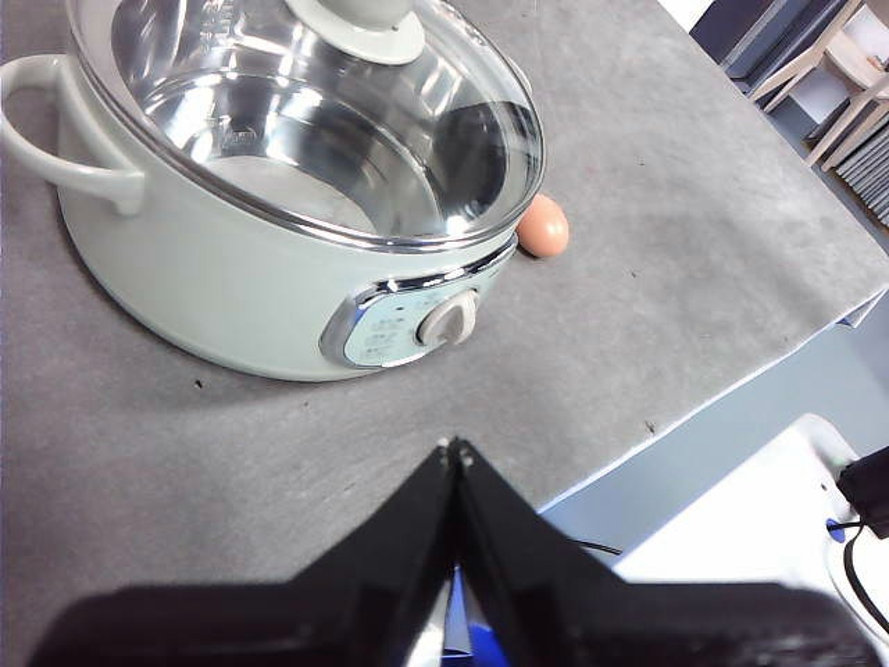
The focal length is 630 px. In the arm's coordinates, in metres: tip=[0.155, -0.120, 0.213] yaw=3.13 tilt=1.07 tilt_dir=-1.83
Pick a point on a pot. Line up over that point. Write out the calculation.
Pot: pixel (179, 278)
Where the gripper would land: (265, 656)
Offset right in the image: about -0.078 m
Offset up in the image: about 0.137 m
Image right, in the arm's axes = (cos(yaw), sin(yaw)) = (cos(3.13), sin(3.13)) = (-1.000, 0.012)
Image up, in the arm's axes = (-sin(yaw), cos(yaw)) = (-0.012, -1.000)
Move = offset right * image right + offset up * image up = -0.078 * (-1.000, 0.012) + 0.137 * (-0.012, -1.000) = (0.076, -0.138) m
Goal = tip + move = (0.155, -0.120) + (0.076, -0.138) = (0.231, -0.258) m
Length of the move = sqrt(0.076^2 + (-0.138)^2) = 0.158 m
Lined up already (within 0.02 m)? 0.158 >= 0.02, so no
